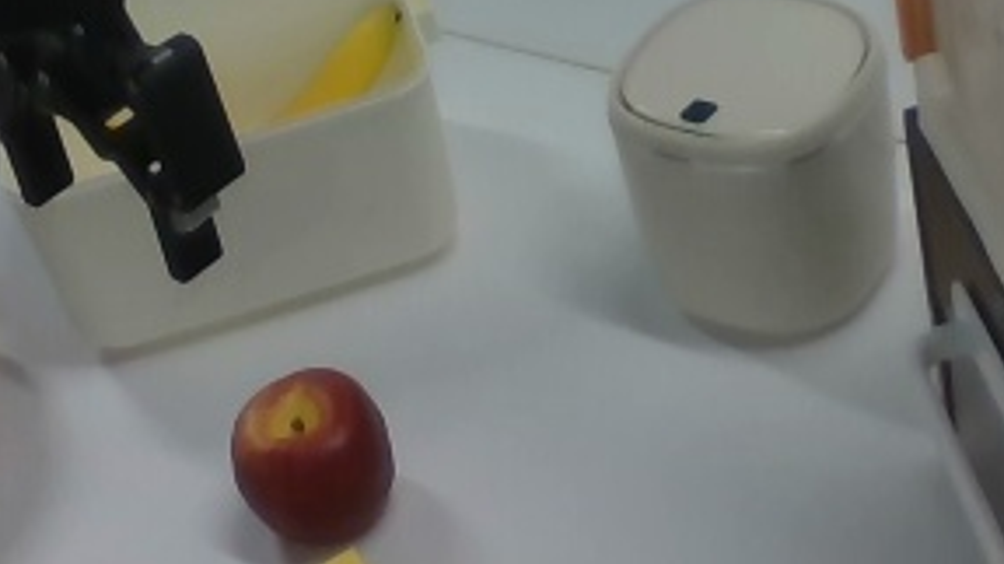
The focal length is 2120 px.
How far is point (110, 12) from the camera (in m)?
0.743
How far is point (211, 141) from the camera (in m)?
0.752
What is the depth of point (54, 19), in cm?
73.1
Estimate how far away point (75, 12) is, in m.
0.733
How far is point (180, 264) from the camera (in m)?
0.783
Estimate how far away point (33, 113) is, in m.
0.836
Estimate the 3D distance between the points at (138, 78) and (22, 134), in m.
0.128
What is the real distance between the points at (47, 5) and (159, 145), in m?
0.062
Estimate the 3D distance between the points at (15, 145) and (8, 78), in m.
0.059
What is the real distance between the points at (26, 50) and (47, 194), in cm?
9.7
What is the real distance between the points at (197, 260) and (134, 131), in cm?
5.5
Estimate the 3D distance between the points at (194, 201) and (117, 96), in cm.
5.2
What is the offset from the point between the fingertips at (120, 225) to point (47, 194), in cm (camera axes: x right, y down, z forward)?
-3.3, -1.0, 2.5
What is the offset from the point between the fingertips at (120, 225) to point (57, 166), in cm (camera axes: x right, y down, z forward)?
-2.9, -2.1, 2.6
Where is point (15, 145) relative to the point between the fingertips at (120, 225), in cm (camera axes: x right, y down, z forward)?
-4.2, -3.1, 0.7
